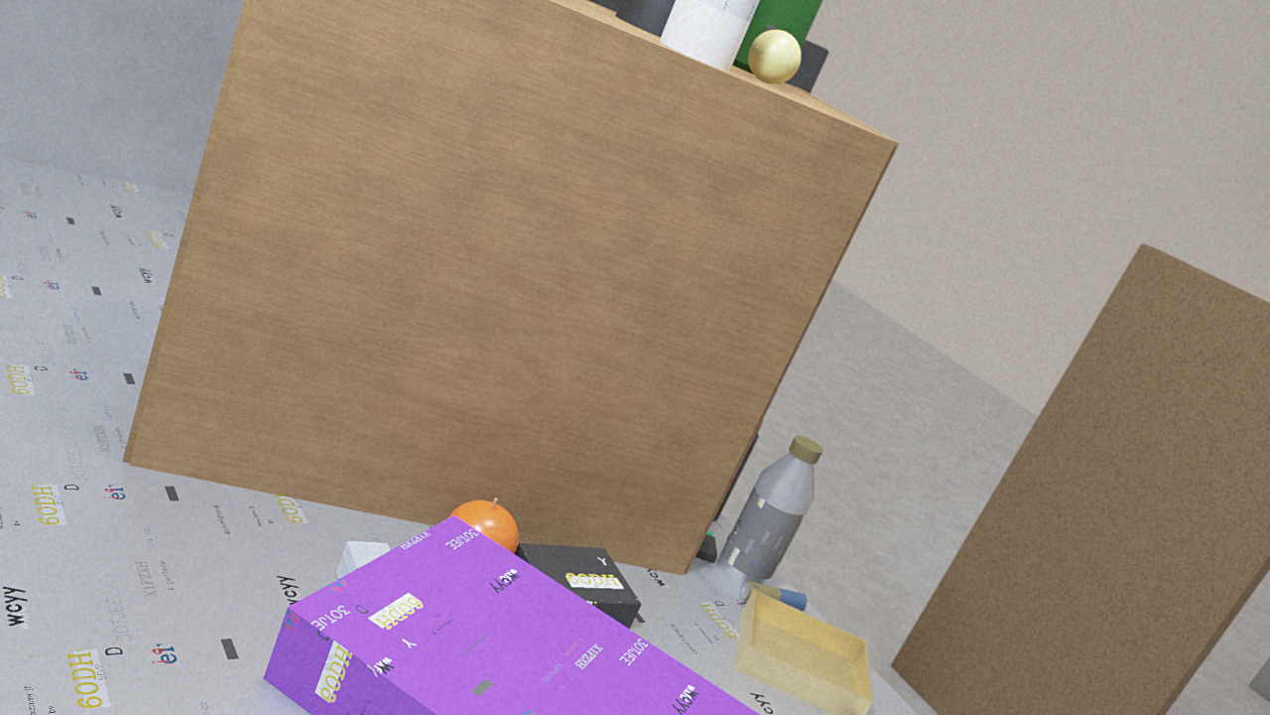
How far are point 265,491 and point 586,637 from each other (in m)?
0.301

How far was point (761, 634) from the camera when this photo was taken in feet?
3.120

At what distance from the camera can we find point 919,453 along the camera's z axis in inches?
161.45

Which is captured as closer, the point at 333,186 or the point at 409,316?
the point at 333,186

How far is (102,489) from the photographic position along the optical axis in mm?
775

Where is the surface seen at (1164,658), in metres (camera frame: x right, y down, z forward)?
(1.036, 0.589, 2.046)

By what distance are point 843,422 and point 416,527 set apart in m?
3.339

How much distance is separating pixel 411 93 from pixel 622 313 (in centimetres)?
24.2

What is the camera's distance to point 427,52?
734mm

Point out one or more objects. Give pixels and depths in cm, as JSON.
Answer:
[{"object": "tray", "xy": [806, 651], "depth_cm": 95.4}, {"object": "battery", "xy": [775, 594], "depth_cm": 100.0}]

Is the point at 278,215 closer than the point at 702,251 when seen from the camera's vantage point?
Yes

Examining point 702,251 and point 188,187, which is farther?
point 188,187

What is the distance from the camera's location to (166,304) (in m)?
0.769

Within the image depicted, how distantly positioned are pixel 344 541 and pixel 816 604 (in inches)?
79.20

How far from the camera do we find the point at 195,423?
2.661 feet

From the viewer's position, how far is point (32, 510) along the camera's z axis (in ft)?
2.376

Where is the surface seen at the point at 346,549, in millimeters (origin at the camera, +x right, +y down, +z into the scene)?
(-215, 143, 781)

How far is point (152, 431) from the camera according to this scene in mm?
805
